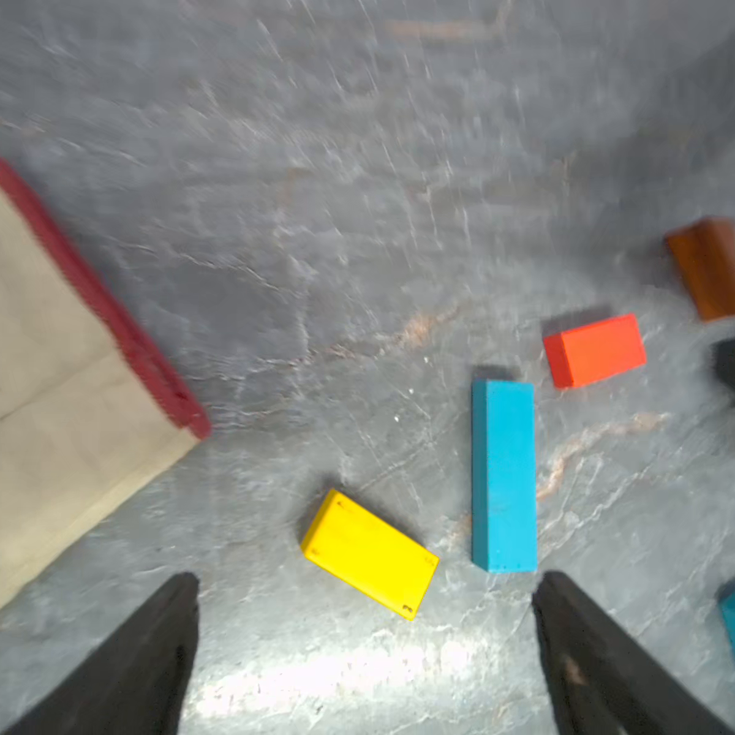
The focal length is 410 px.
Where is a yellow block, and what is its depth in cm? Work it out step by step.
Pixel: (352, 544)
Edges: (313, 519), (427, 588)
Apparent span = √((427 − 313)² + (588 − 519)²) = 133 px
Real span ≈ 6.2 cm
Distance from the camera = focal length × real span / apparent span = 410 × 6.2 / 133 = 19.1 cm
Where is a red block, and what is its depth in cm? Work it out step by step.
Pixel: (597, 350)
Edges: (587, 325), (603, 379)
Apparent span = √((603 − 587)² + (379 − 325)²) = 56 px
Real span ≈ 3.1 cm
Distance from the camera = focal length × real span / apparent span = 410 × 3.1 / 56 = 22.7 cm
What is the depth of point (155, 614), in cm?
7.9
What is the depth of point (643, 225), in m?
0.285
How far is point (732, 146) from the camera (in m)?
0.329
